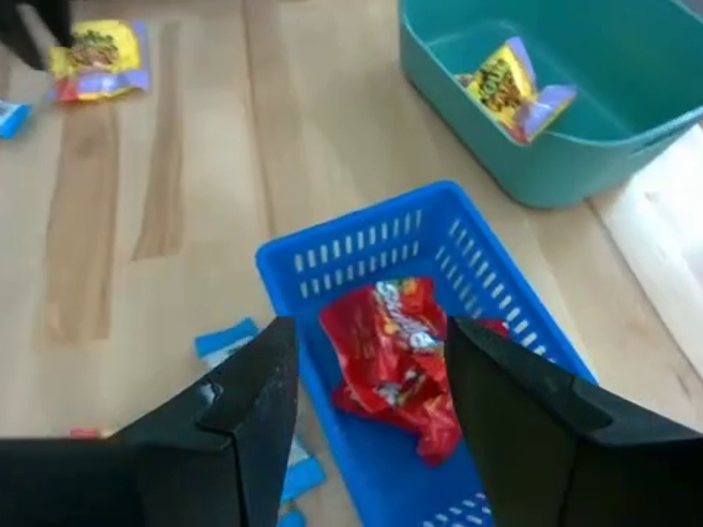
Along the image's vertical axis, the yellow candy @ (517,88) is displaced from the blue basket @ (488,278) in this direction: up.
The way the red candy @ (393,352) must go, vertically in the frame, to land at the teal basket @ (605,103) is up.
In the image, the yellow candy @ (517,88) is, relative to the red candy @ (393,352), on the right.
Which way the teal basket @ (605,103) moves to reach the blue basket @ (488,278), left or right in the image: left.
